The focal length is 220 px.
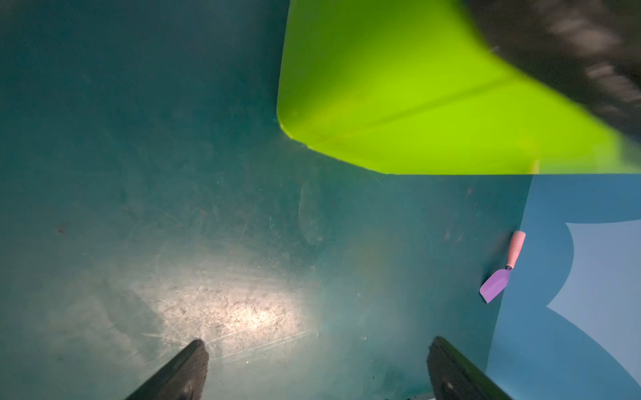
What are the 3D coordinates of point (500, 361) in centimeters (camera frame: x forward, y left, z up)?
(61.4, -50.7, -36.4)

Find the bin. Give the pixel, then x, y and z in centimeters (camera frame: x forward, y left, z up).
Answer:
(381, 103), at (14.1, -4.1, 6.8)

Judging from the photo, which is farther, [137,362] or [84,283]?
[137,362]

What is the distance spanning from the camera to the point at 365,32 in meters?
0.121

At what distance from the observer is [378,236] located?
1.188 feet

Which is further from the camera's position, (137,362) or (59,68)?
(137,362)

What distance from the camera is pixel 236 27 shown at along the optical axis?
23.1 cm

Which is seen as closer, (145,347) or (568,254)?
(145,347)

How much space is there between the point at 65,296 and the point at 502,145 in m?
0.361

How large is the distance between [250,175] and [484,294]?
0.617 m

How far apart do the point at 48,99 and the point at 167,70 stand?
8.7 cm

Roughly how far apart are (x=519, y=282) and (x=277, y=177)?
0.730 meters

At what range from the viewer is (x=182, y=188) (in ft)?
0.733

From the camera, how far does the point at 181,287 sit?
233mm

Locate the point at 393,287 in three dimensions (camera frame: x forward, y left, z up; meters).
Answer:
(0.394, -0.135, -0.112)

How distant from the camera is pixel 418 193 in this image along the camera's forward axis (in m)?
0.400

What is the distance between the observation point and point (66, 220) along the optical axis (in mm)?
186

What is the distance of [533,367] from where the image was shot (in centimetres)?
57.1
